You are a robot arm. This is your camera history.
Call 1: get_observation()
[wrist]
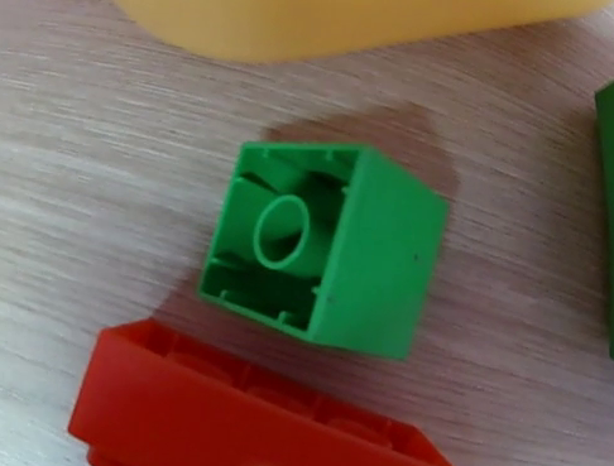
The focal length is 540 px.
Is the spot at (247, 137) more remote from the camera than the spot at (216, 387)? Yes
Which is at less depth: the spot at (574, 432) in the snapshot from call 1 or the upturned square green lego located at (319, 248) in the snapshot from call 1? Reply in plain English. the upturned square green lego located at (319, 248) in the snapshot from call 1
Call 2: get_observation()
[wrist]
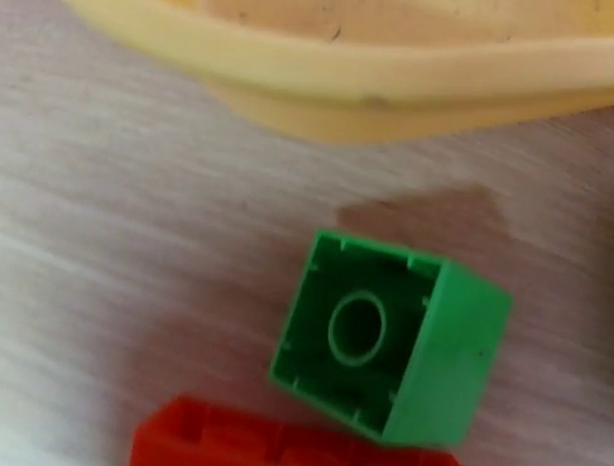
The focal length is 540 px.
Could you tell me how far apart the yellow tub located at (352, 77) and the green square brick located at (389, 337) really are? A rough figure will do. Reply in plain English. The distance is about 52 mm.
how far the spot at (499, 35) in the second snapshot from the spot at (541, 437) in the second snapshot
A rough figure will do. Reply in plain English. Estimated: 95 mm.
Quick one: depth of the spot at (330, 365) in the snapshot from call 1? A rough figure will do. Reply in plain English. Estimated at 108 mm.
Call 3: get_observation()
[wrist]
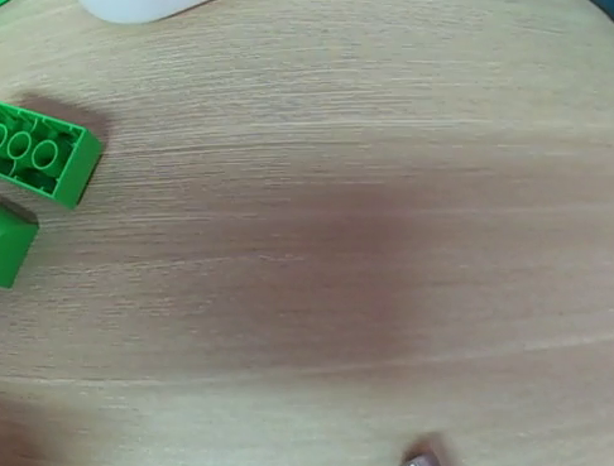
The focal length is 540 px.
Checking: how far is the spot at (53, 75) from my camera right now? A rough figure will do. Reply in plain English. It's about 233 mm away.
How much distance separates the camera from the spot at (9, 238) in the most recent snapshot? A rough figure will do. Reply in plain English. Roughly 197 mm from the viewpoint.
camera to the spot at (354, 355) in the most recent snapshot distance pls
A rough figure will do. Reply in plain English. It's 194 mm away.
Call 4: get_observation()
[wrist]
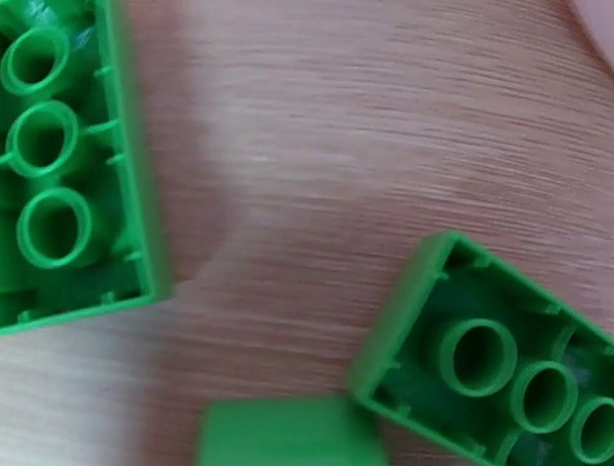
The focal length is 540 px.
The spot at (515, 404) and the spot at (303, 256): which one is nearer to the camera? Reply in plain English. The spot at (515, 404) is the nearer one.
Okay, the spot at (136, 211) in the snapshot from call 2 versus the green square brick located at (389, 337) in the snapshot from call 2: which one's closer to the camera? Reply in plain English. Should be the green square brick located at (389, 337) in the snapshot from call 2.
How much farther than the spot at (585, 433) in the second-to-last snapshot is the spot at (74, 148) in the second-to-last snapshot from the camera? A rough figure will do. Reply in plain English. Roughly 28 mm.
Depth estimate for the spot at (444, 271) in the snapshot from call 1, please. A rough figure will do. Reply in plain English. 111 mm or so.
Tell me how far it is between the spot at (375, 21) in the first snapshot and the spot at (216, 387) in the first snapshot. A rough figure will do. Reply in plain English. It's about 69 mm.
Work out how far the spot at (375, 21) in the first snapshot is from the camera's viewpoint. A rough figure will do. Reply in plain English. Roughly 92 mm from the viewpoint.
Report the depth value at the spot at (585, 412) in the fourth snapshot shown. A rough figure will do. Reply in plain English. Depth: 84 mm.
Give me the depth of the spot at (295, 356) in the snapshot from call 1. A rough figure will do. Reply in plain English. Roughly 108 mm from the viewpoint.
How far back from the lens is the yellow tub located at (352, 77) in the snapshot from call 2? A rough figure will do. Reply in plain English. It's about 49 mm away.
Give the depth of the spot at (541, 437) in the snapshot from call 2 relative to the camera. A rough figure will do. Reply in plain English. Looks like 108 mm.
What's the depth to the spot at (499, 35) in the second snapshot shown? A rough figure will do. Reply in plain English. It's roughly 114 mm from the lens.
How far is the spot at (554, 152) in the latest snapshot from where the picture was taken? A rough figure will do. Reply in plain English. It's about 109 mm away.
